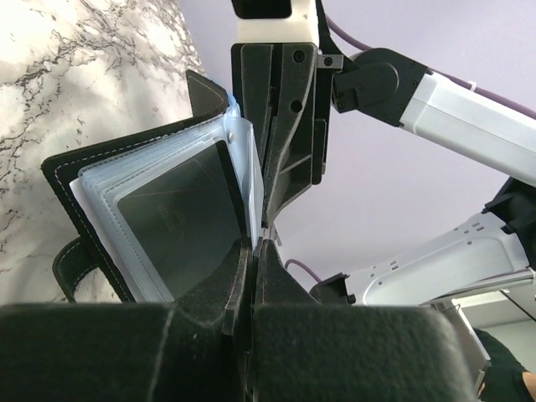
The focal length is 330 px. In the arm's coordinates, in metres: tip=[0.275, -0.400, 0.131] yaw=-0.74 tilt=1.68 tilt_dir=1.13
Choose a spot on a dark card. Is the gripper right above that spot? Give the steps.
Dark card: pixel (185, 217)
Where the gripper would land: (49, 306)
Error right in the picture ≈ -0.021 m (measured parallel to the ground, though from here the point appears right of the landing spot)
Error up in the picture ≈ 0.008 m
Picture right, in the arm's axes = (cos(yaw), sin(yaw)) = (cos(-0.74), sin(-0.74)) = (0.738, -0.674)
Picture up, in the arm's axes = (-sin(yaw), cos(yaw)) = (0.674, 0.738)
Move = error right · picture right + error up · picture up = -0.021 · (0.738, -0.674) + 0.008 · (0.674, 0.738) = (-0.010, 0.020) m
Goal = tip + move = (0.275, -0.400) + (-0.010, 0.020) = (0.265, -0.380) m
Distance to move = √((-0.010)² + 0.020²) = 0.022 m
Lined up (within 0.02 m)? 0.022 ≥ 0.02, so no
